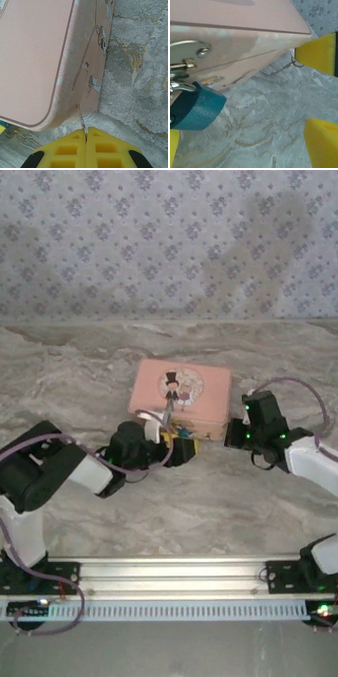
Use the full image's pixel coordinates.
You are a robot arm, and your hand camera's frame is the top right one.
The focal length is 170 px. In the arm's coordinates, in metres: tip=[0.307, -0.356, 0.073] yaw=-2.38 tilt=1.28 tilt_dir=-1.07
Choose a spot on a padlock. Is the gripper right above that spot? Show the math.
Padlock: at (195, 109)
Spot straight below the gripper: (193, 150)
Error right in the image ≈ -0.030 m
Error up in the image ≈ -0.001 m
Image right, in the arm's axes = (cos(yaw), sin(yaw)) = (cos(-2.38), sin(-2.38)) = (-0.724, -0.690)
Image up, in the arm's axes = (-sin(yaw), cos(yaw)) = (0.690, -0.724)
Move = error right × image right + error up × image up = -0.030 × (-0.724, -0.690) + (-0.001) × (0.690, -0.724) = (0.021, 0.021) m
New position = tip + move = (0.307, -0.356) + (0.021, 0.021) = (0.328, -0.335) m
Distance to move = √(0.021² + 0.021²) = 0.030 m
Lined up (within 0.02 m)? 0.030 ≥ 0.02, so no
